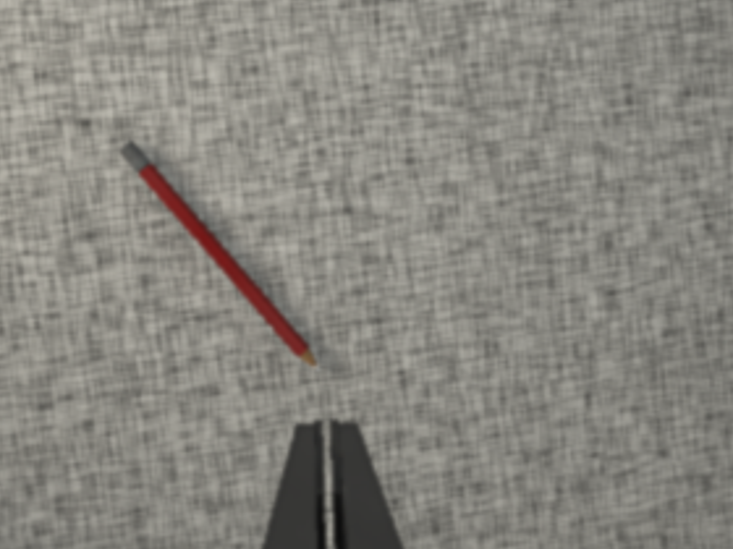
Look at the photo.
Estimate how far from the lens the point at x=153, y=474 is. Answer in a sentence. From where the picture was taken, the point at x=153, y=474 is about 15.7 inches away.
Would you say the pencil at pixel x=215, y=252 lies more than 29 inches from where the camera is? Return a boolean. False
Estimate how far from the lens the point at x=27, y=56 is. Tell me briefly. The camera depth at the point at x=27, y=56 is 13.9 inches.
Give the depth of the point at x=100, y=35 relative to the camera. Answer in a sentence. The distance between the lens and the point at x=100, y=35 is 14.1 inches.
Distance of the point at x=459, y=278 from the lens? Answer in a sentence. In this image, the depth of the point at x=459, y=278 is roughly 16.1 inches.
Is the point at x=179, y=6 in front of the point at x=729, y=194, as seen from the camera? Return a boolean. True
